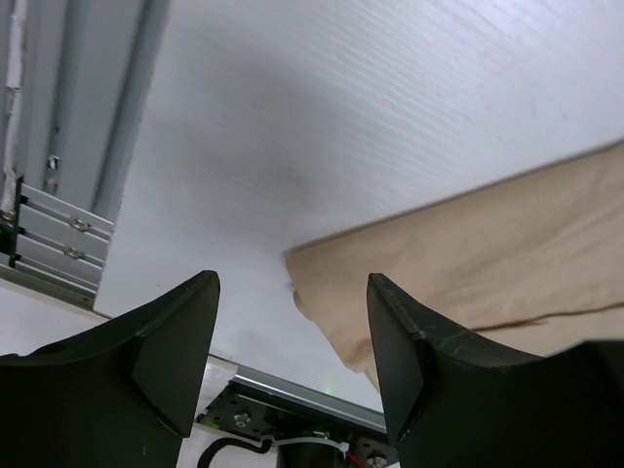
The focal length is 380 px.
Could you estimate how far the surface at (538, 249) is from the camera?
20.5 cm

camera-to-surface at (552, 319) minus camera-to-surface at (383, 76)?
8.5 cm

Depth estimate for the surface at (446, 243), please.
20.7 cm

Estimate the distance between the camera and the surface at (216, 195).
20.1 cm

